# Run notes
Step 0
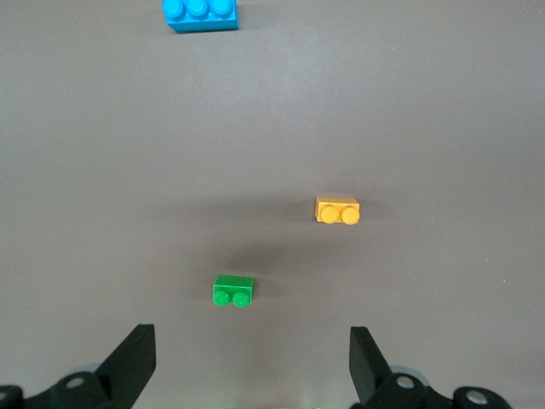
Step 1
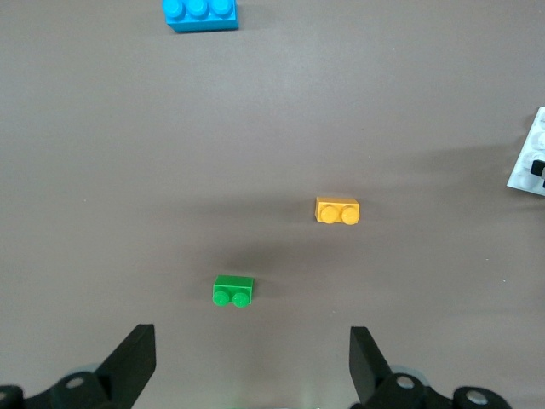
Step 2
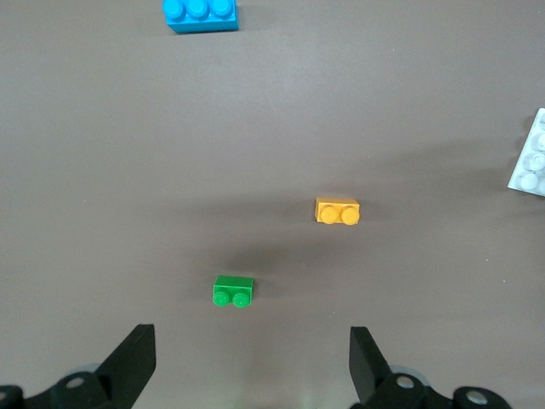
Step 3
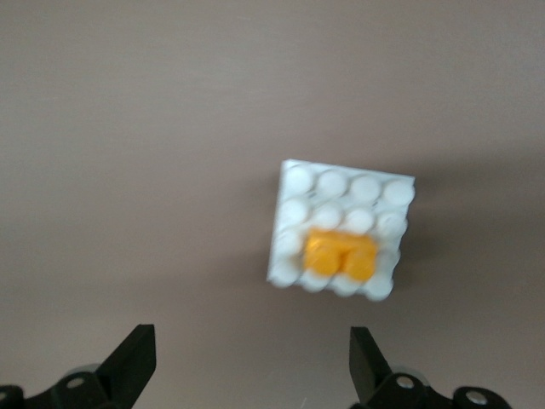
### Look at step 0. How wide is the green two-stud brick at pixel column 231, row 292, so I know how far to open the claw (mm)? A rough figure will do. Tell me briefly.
Close to 45 mm.

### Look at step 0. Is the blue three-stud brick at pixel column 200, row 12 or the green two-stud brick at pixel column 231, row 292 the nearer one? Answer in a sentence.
The blue three-stud brick is nearer the lens.

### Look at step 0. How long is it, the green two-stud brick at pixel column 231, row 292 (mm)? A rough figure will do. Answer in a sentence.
I'd put the green two-stud brick at pixel column 231, row 292 at 65 mm.

